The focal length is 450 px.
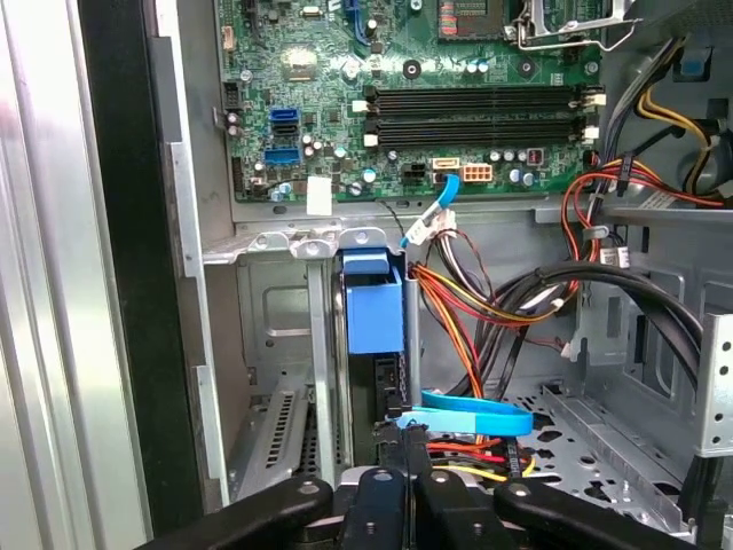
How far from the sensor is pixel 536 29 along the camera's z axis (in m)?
0.282

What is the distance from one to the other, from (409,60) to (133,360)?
24.0 cm

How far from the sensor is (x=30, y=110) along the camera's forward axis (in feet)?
0.969

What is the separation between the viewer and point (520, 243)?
0.324 metres

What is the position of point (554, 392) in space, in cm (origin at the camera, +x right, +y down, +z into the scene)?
(14.3, 8.5, 34.3)

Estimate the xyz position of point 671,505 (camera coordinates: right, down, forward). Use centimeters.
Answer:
(13.7, 10.1, 20.1)

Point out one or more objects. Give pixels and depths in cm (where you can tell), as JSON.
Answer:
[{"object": "disk", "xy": [375, 315], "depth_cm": 17.0}, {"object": "flat blue cable", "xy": [475, 416]}]

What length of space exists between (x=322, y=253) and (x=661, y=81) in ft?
0.950

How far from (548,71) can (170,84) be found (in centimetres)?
24.7

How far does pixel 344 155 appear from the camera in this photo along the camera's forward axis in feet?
0.959

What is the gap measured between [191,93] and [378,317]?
0.160m

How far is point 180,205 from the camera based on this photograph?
0.150 metres

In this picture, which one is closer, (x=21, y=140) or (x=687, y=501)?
(x=687, y=501)

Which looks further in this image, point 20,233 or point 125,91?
point 20,233

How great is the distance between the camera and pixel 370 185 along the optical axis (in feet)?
0.979

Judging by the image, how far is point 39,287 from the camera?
0.315 metres

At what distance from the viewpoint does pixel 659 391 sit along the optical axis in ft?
0.926

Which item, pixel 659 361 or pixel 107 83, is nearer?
pixel 107 83
